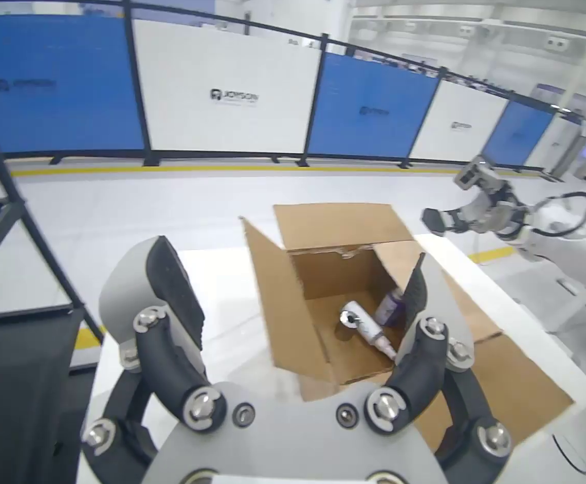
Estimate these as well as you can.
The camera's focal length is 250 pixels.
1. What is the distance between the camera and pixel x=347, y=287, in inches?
22.5 in from the camera.
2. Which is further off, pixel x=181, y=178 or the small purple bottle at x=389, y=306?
The farther one is pixel x=181, y=178.
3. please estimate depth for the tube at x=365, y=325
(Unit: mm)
481 mm from the camera.
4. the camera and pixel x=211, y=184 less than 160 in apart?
Yes.
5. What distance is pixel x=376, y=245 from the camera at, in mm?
502 mm or so.
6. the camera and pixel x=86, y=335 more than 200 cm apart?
No.
